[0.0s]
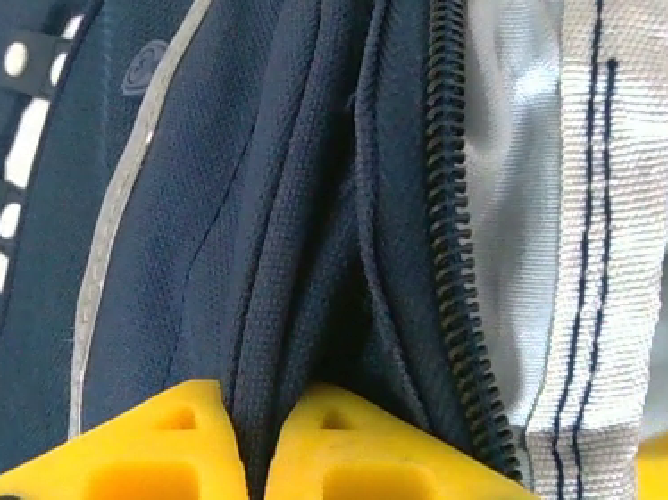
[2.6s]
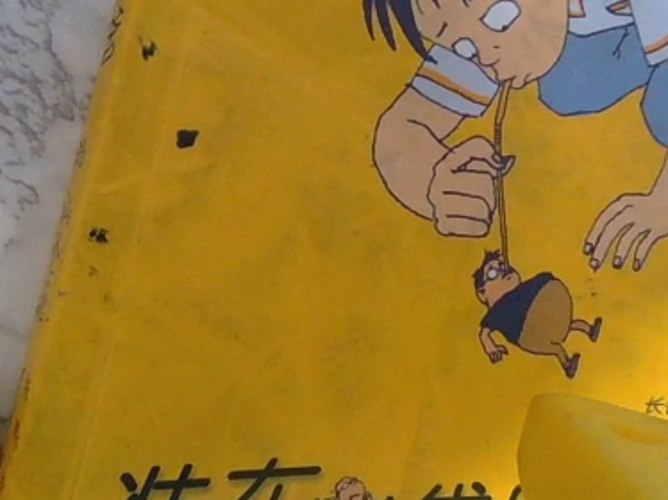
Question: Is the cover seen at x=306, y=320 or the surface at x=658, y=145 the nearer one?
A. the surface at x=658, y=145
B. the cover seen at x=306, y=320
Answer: B

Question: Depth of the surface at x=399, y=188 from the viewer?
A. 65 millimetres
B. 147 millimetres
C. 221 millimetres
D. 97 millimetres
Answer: D

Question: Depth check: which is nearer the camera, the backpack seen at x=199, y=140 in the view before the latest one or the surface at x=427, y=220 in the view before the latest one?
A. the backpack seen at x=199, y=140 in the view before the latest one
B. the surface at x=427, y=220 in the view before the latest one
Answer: B

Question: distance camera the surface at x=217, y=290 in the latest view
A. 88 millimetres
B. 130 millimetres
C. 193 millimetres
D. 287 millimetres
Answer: A

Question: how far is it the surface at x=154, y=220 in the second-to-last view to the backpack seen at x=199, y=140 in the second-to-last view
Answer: 15 millimetres.

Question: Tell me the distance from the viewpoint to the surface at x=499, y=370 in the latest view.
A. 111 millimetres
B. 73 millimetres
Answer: A

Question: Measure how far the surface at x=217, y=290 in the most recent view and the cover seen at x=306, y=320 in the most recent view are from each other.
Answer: 14 millimetres.

